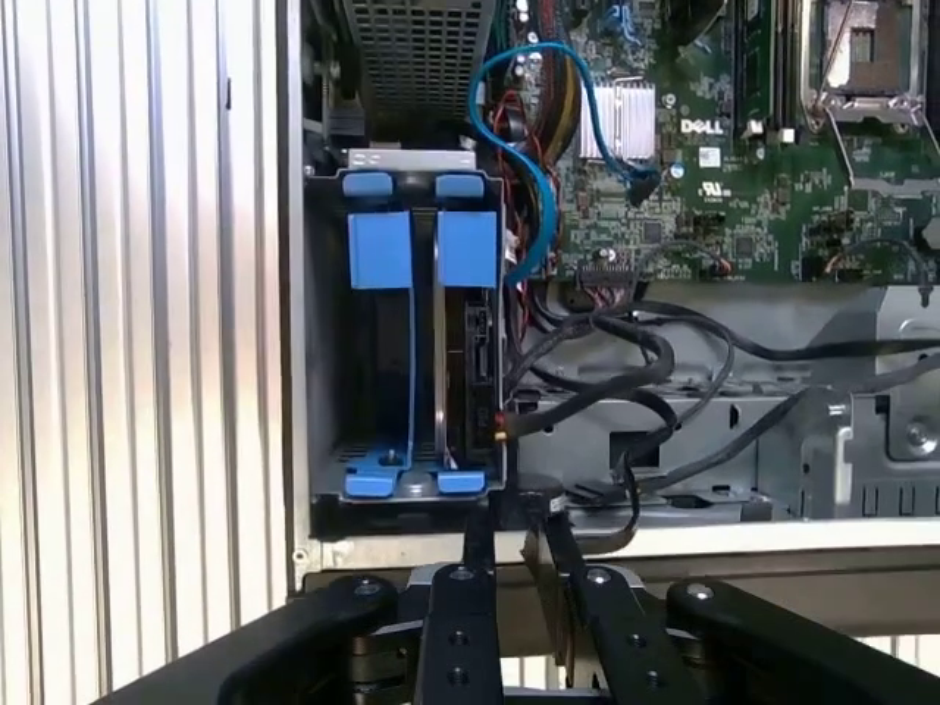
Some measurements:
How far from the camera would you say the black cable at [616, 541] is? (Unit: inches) Its depth is about 7.9 inches.
